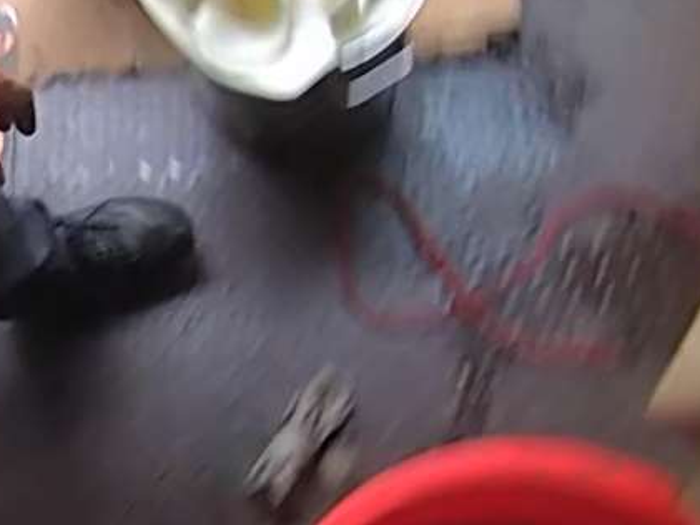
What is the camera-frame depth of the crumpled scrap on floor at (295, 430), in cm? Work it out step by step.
Edges: (345, 377), (252, 497)
True size parallel to the image plane ≈ 18.5 cm
Apparent size = √((345 - 252)² + (497 - 377)²) = 152 px
Focal length ≈ 930 px
Distance = focal length × true size / apparent size = 930 × 18.5 / 152 = 113.2 cm
